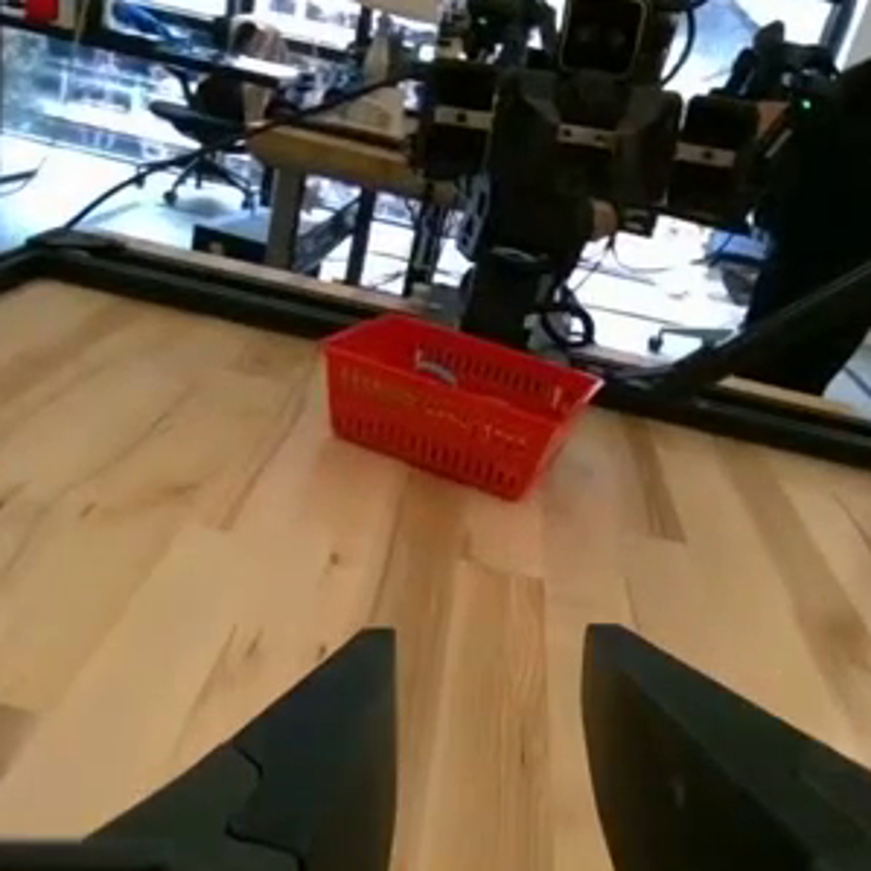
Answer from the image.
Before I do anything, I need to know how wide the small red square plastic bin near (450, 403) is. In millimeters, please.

145 millimeters

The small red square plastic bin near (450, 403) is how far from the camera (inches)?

21.0 inches

